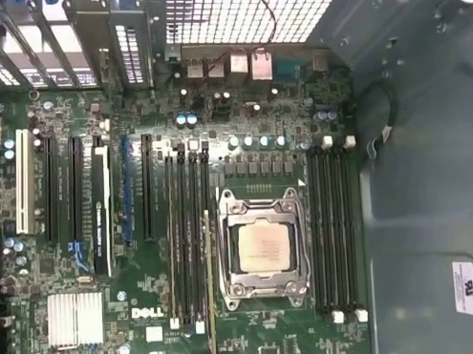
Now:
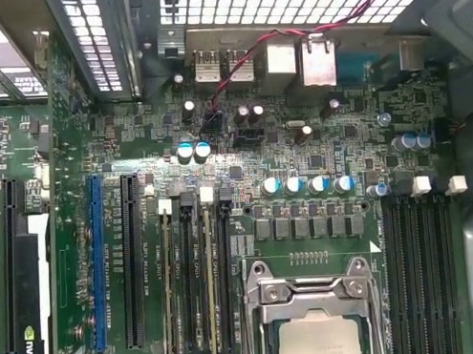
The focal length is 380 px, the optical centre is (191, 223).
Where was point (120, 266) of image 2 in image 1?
[141, 191]
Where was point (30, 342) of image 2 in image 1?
[99, 210]
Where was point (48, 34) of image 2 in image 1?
[107, 50]
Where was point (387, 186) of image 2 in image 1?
[310, 144]
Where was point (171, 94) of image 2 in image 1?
[172, 85]
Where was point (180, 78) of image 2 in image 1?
[178, 75]
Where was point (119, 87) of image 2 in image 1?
[141, 80]
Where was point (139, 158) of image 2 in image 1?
[152, 125]
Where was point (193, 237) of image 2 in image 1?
[185, 174]
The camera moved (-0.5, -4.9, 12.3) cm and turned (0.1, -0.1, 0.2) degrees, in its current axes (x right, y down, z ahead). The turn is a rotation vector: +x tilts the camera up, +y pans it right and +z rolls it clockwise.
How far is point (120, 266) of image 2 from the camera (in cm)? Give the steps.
Match in image 1: (141, 191)
Lens distortion: small
With the camera's turn undone = (141, 191) rotated by (-0.1, 0.1, -0.2) degrees = (142, 192)
Shift in y = 192 - 266 = -74 px
Pixels from centre = 192 - 223 = -31 px
Depth = (focal length * move down - pixels from centre * move ahead) / shift = (380 * (-4.9) - (-31) * 12.3) / (-74) = (-1862 - (-381.3)) / (-74) = -1480.7 / (-74) = 20.0 cm
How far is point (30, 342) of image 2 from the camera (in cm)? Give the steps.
Match in image 1: (99, 210)
Lens distortion: small
With the camera's turn undone = (99, 210) rotated by (-0.1, 0.1, -0.2) degrees = (100, 211)
Shift in y = 211 - 342 = -131 px
Pixels from centre = 211 - 223 = -12 px
Depth = (focal length * move down - pixels from centre * move ahead) / shift = (380 * (-4.9) - (-12) * 12.3) / (-131) = (-1862 - (-147.6)) / (-131) = -1714.4 / (-131) = 13.1 cm
